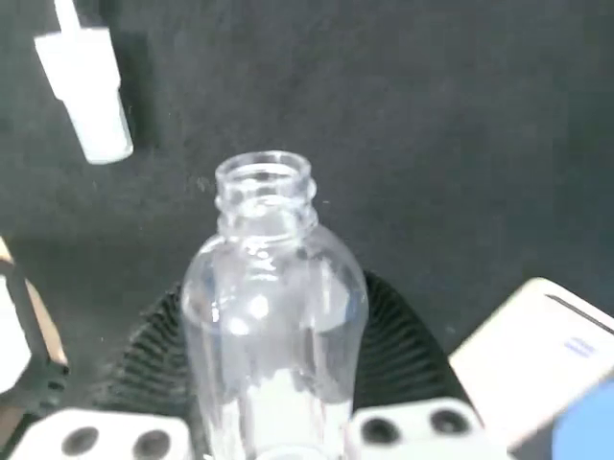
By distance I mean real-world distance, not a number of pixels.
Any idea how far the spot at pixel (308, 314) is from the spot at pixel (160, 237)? 11.3 cm
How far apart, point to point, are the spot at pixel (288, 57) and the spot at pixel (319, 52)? 1.2 cm
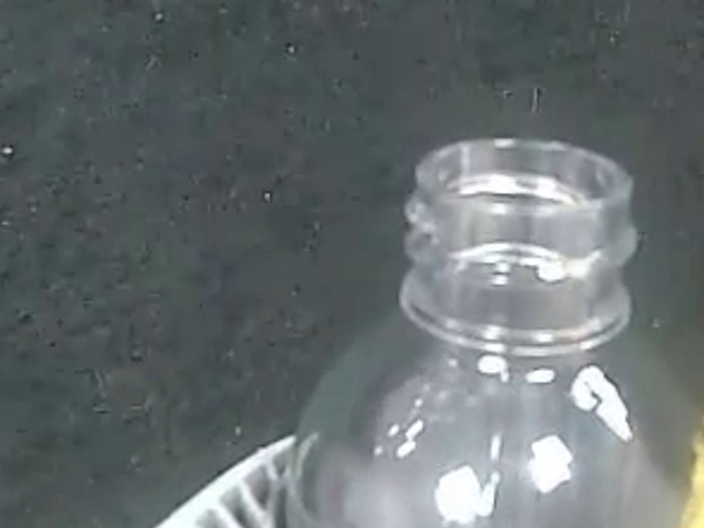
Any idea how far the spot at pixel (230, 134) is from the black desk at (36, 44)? 3.7 cm
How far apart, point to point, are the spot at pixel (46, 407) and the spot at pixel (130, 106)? 5.4 cm
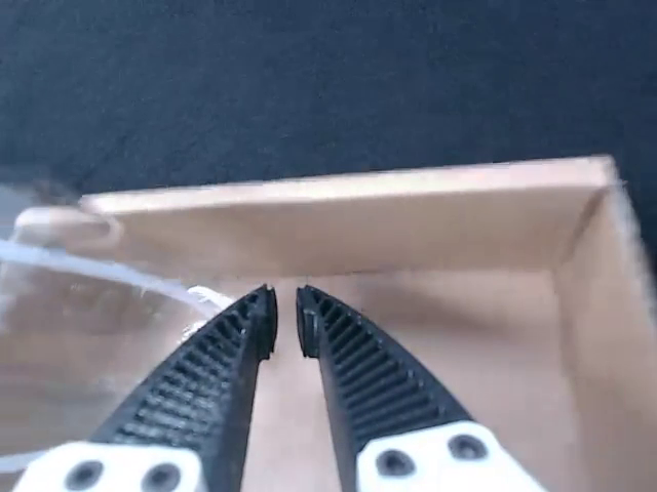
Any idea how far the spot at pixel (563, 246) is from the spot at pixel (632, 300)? 3.4 cm
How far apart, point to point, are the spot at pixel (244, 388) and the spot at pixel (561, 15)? 16.8 cm
